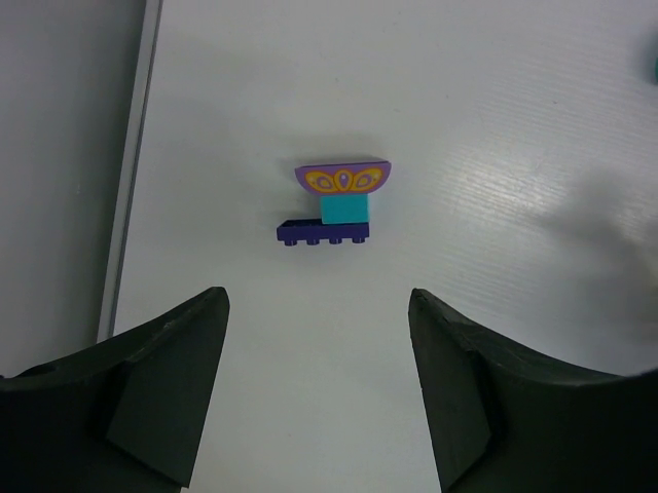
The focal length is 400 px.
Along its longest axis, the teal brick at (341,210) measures 0.032 metres.
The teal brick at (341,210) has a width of 0.019 metres.
